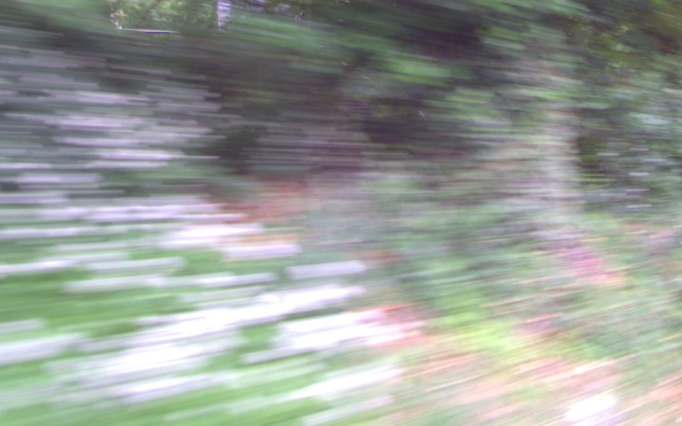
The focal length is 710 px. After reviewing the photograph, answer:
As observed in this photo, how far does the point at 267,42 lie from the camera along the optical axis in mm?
3867

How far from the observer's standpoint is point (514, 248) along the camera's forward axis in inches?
178

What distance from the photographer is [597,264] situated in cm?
493

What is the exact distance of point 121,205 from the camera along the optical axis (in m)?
3.92

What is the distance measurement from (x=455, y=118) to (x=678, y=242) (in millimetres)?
2045

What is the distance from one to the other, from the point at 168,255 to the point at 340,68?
6.78 ft

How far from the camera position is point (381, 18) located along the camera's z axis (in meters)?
4.47

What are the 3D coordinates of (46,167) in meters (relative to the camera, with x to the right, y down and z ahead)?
(-1.49, -0.23, 3.64)

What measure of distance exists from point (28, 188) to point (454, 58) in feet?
8.48

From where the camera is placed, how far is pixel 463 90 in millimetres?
4687

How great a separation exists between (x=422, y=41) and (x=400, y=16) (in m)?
0.35

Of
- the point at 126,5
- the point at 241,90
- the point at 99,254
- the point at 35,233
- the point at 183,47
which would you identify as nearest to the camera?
the point at 99,254

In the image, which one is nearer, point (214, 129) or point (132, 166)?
point (132, 166)

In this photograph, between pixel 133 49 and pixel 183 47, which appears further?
pixel 133 49

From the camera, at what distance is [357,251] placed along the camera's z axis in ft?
14.4

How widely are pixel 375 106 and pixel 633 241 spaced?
7.95ft

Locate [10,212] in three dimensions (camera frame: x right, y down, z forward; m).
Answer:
(-1.56, -0.01, 3.41)

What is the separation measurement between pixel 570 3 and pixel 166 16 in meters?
2.44

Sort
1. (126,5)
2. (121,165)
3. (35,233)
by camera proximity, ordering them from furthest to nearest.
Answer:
(126,5)
(121,165)
(35,233)

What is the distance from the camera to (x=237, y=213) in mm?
4802

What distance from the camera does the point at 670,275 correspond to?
17.1ft

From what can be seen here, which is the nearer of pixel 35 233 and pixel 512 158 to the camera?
pixel 35 233

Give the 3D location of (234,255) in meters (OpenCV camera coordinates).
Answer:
(-0.60, 0.23, 4.10)
